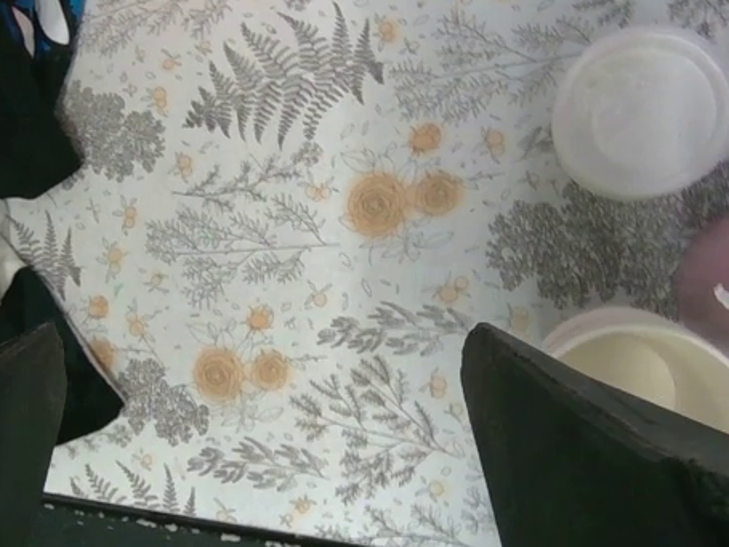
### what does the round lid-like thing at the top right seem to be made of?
plastic

### How far is pixel (587, 448) from where the picture was taken?
9.6 centimetres

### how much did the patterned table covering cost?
i can't tell its price from a photo.

### How far away does pixel (10, 154) sit from the point where this was shot?
50.1 centimetres

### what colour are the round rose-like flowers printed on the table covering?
pale orange

